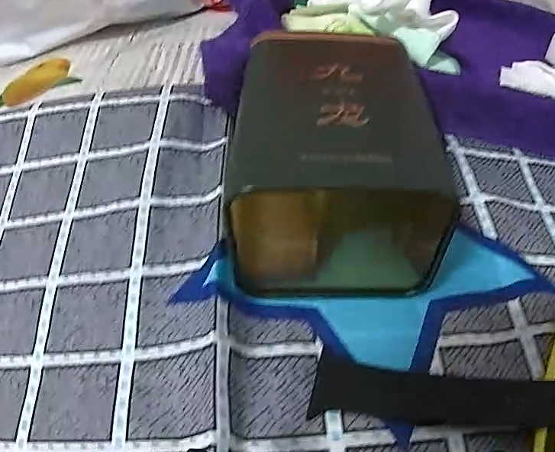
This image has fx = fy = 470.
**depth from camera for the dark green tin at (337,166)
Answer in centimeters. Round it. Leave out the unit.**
15

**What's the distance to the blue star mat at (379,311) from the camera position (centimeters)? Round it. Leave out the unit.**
19

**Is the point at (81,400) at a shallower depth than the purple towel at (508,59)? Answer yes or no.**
yes

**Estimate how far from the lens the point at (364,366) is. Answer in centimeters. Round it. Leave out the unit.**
17

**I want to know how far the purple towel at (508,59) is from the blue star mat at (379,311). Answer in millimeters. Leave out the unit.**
278

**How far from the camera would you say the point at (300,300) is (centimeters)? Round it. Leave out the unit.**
19

